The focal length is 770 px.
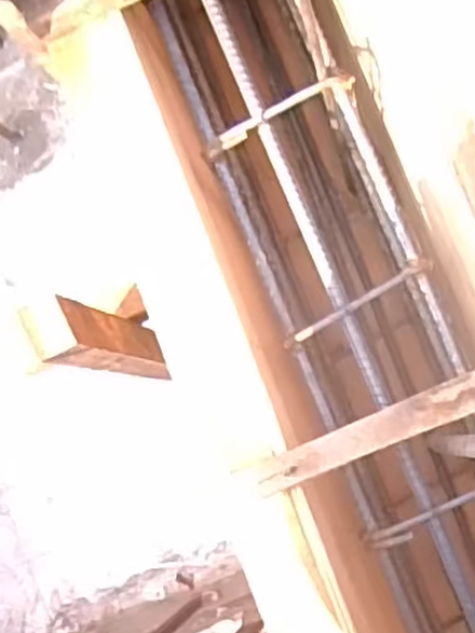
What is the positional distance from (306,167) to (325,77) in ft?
1.088

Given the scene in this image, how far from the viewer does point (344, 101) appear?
2.282 feet

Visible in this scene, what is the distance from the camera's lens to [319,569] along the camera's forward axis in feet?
1.964

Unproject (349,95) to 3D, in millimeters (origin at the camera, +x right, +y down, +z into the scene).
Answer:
(101, -195, 693)

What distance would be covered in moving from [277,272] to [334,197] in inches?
8.66

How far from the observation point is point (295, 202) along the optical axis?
691mm

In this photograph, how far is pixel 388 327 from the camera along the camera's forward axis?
3.237 feet

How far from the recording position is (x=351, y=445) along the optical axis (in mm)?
581

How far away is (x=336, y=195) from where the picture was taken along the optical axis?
1.009m

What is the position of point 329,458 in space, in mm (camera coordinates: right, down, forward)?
(72, 111, 584)

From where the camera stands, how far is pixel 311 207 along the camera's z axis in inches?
40.43

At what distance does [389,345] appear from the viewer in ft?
3.244

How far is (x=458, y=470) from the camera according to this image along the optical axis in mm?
948

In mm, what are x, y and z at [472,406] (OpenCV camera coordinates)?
(179, 68, 566)
